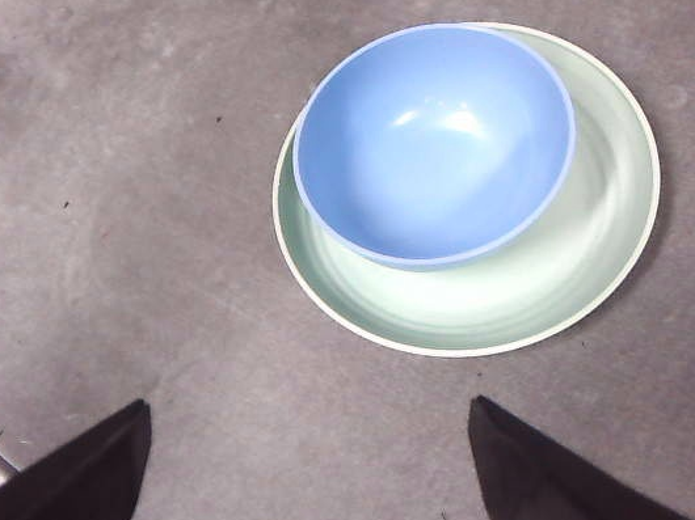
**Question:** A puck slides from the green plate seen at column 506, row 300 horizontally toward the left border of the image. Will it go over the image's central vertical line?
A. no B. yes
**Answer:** B

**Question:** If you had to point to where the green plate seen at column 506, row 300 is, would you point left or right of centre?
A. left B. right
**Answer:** B

